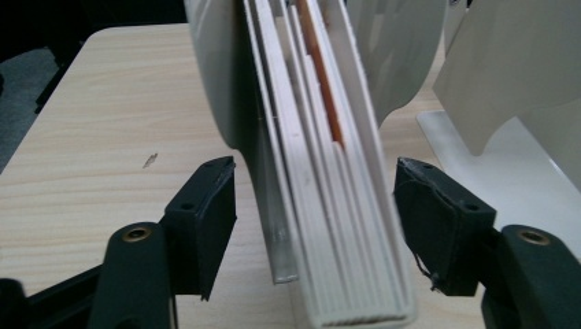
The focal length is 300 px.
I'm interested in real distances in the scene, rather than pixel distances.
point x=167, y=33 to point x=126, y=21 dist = 118.3 cm
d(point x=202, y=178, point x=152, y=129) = 19.0 cm
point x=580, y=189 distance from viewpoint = 20.5 cm
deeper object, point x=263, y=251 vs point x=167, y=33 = point x=167, y=33
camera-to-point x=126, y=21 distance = 127.5 cm
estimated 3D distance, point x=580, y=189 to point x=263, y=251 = 22.1 cm
